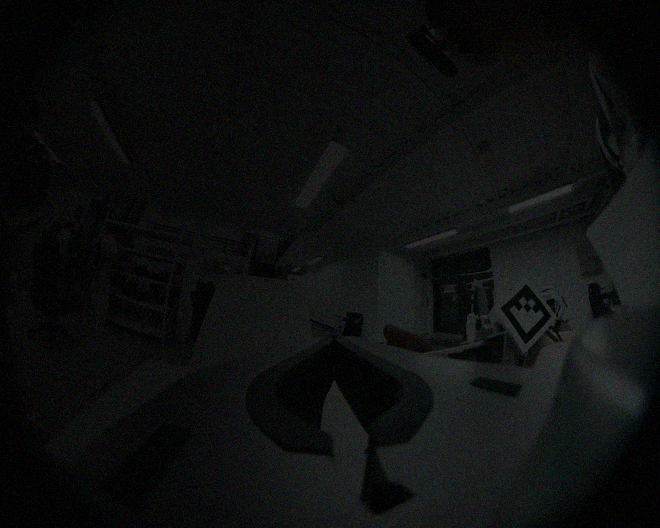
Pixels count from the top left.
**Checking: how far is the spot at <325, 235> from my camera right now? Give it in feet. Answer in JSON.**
{"value_ft": 13.0}

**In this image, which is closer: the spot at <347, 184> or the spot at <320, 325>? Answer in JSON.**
{"value": "spot at <347, 184>"}

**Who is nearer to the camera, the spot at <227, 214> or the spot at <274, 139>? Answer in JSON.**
{"value": "spot at <274, 139>"}

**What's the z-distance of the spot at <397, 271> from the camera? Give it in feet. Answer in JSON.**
{"value_ft": 11.6}

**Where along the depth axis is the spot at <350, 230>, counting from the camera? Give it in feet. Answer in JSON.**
{"value_ft": 12.1}

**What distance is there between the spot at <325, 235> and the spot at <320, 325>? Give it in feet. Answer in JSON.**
{"value_ft": 9.4}

